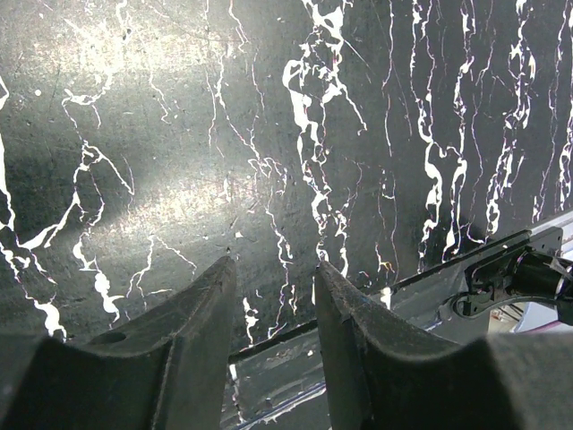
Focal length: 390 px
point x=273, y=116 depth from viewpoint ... 281 mm
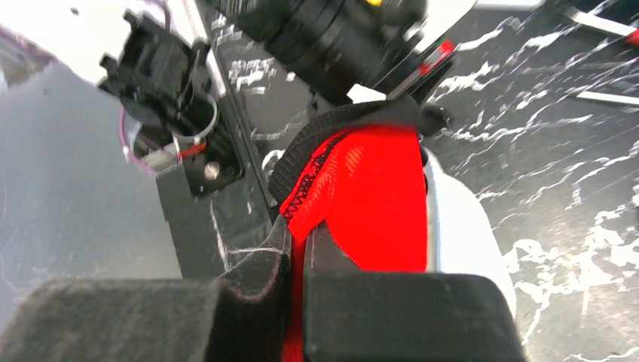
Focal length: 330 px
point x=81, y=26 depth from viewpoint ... 259 mm
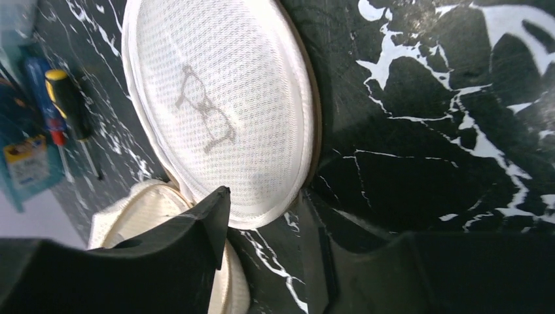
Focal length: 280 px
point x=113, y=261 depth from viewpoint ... 43 mm
